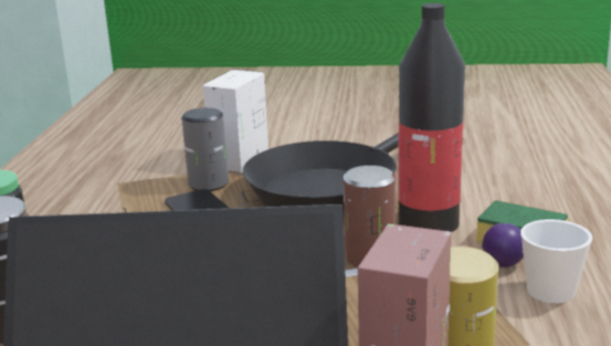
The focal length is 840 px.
Operator: In the actual world, the box @ [403, 331] is how far from the ball @ [504, 244], in m? Number only.
Robot: 0.35
Operator: What's the distance to the ball @ [504, 244] from the camera position, in m? Number only.
Robot: 1.04
Operator: How much more distant from the viewpoint is the bottle @ [431, 126] than the box @ [403, 331], in m? Number only.
Robot: 0.37
Operator: Please report the distance between the lens and the can @ [204, 148]. (in m) Number only.
Robot: 1.31
